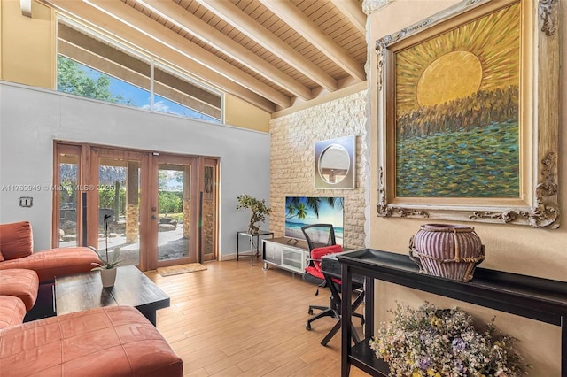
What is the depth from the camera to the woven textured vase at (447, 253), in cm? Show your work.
Opposite edges: (408, 253), (485, 253)
Physical size across the view ≈ 34.6 cm
Size in the image = 485 - 408 = 77 px
Focal length ≈ 270 px
Distance = focal length × physical size / size in the image = 270 × 34.6 / 77 = 121.3 cm
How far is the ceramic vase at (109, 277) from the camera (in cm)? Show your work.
Opposite edges: (108, 268), (108, 287)
Physical size across the view ≈ 16.6 cm
Size in the image = 287 - 268 = 19 px
Distance = focal length × physical size / size in the image = 270 × 16.6 / 19 = 235.9 cm
